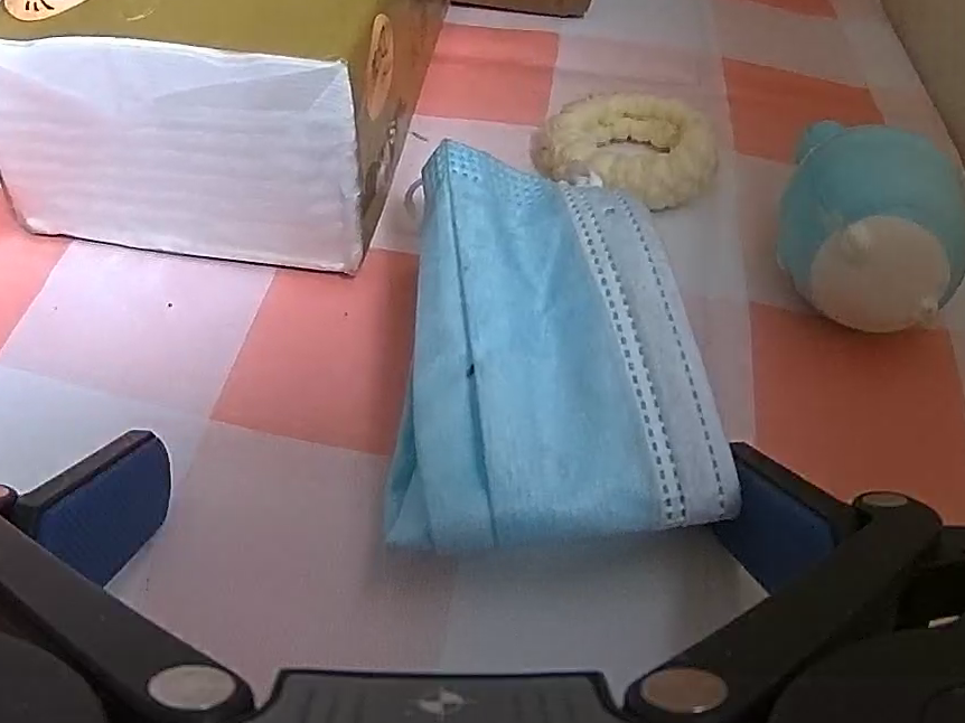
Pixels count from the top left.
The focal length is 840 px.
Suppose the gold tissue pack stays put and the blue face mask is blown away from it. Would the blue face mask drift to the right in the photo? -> yes
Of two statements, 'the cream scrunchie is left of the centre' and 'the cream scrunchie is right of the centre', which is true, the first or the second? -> the second
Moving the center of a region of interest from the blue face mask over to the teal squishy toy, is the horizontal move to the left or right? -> right
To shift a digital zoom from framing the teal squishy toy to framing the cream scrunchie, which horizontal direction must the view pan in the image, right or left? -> left
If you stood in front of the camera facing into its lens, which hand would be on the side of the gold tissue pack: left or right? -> right
